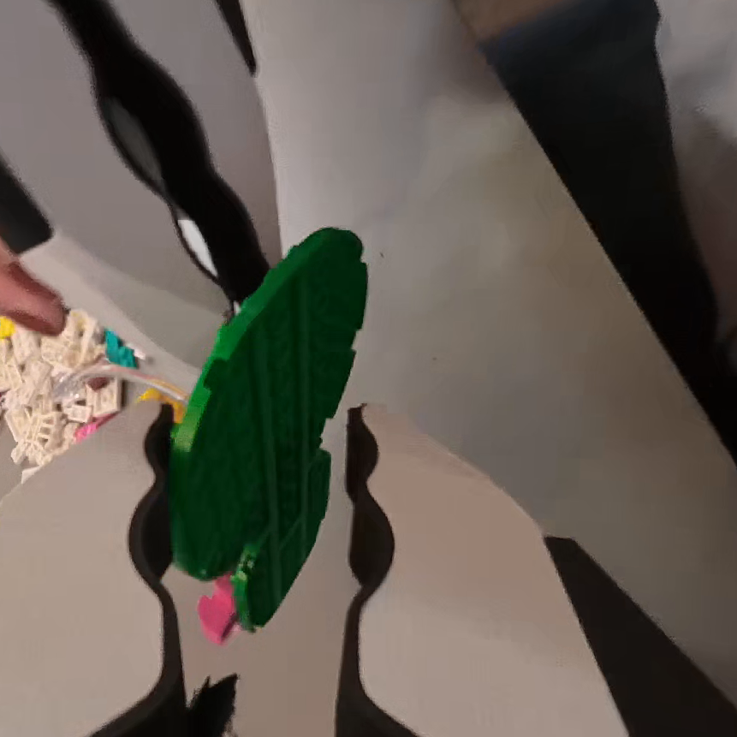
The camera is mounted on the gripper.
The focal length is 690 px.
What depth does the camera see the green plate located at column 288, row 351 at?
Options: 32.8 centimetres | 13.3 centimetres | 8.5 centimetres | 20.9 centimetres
13.3 centimetres
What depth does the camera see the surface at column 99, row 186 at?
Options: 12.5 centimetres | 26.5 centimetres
12.5 centimetres
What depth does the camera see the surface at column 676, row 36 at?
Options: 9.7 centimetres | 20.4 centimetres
20.4 centimetres
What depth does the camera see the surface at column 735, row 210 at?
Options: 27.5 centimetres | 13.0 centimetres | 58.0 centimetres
27.5 centimetres
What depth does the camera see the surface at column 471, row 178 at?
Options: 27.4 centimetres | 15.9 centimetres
27.4 centimetres
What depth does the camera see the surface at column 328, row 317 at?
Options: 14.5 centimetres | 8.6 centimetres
14.5 centimetres
